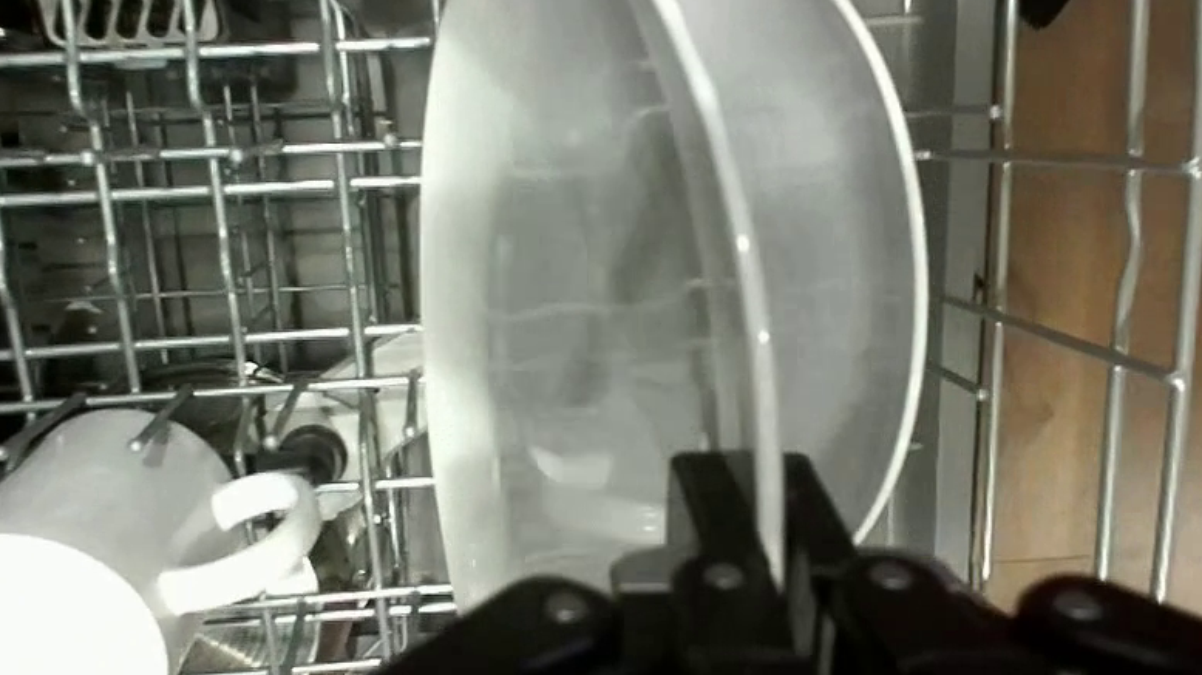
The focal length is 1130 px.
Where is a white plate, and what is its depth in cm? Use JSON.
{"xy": [780, 36], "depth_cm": 31.7}
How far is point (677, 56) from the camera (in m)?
0.158
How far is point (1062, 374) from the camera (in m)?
1.105
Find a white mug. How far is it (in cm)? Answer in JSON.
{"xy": [47, 610], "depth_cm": 32.6}
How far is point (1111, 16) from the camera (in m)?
1.016
